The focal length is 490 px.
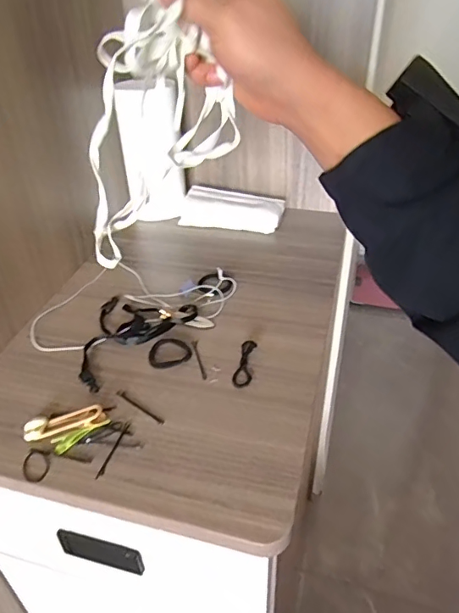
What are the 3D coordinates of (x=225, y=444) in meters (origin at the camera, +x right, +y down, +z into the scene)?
(-0.003, 0.106, 0.372)

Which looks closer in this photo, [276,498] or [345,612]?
[276,498]

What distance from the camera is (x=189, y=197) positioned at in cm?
66.2

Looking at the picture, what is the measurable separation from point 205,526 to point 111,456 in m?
0.092

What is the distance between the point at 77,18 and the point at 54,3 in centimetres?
3.4

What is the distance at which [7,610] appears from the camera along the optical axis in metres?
0.539

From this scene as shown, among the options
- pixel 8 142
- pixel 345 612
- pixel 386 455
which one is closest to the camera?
pixel 8 142

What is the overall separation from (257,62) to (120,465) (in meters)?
0.309

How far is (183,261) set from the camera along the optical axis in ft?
1.927

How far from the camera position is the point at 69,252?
55.6 cm

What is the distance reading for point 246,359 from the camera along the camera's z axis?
0.444 metres

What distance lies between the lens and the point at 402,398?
1316mm

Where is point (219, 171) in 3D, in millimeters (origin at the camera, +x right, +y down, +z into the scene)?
(-14, -190, 685)

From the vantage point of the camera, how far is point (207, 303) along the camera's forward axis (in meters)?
0.512

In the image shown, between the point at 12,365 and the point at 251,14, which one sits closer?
the point at 251,14

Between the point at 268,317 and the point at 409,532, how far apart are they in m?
0.807

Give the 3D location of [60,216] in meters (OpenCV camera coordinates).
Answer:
(-0.186, -0.099, 0.534)

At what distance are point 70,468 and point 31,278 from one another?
219 mm

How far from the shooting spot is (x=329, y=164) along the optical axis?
0.383 metres

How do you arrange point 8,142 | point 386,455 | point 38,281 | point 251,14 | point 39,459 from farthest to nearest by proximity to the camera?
point 386,455
point 38,281
point 8,142
point 39,459
point 251,14

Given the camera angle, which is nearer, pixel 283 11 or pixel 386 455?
pixel 283 11

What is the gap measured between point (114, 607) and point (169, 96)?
1.900 ft

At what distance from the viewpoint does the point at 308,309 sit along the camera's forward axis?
0.505 meters
